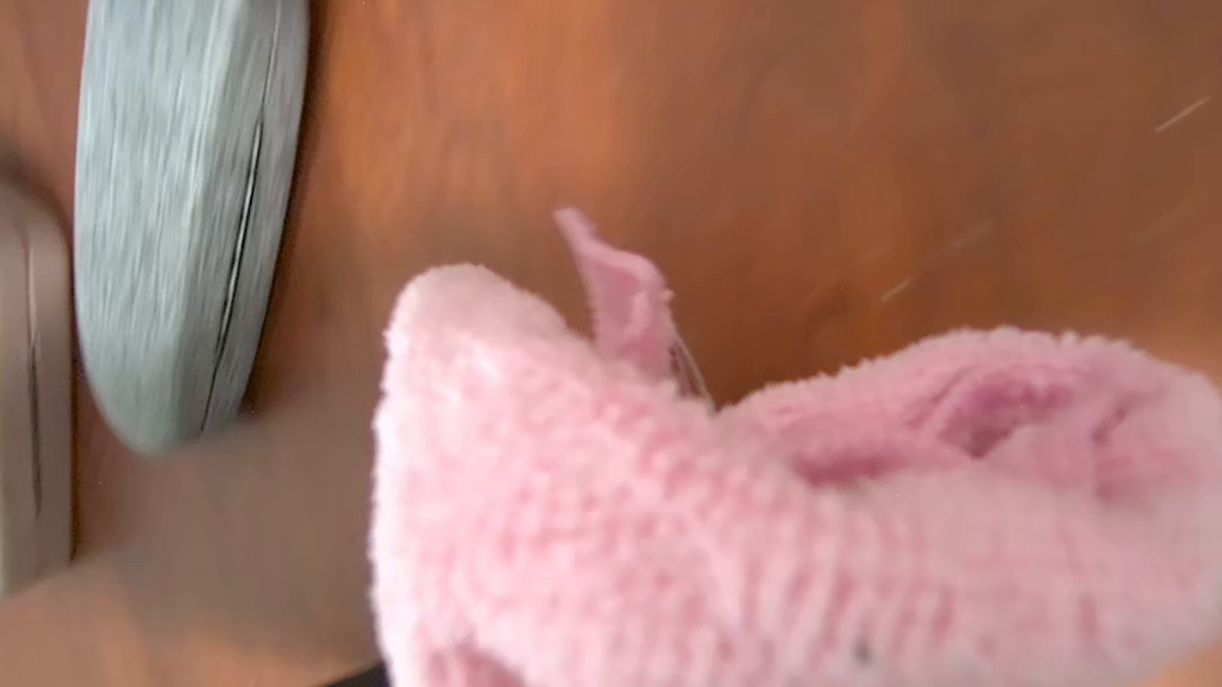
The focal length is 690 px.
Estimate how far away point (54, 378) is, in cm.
26.8
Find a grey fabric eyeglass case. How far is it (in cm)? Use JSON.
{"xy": [193, 59], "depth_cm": 17.1}
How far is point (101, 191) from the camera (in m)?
0.192
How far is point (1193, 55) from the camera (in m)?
0.121
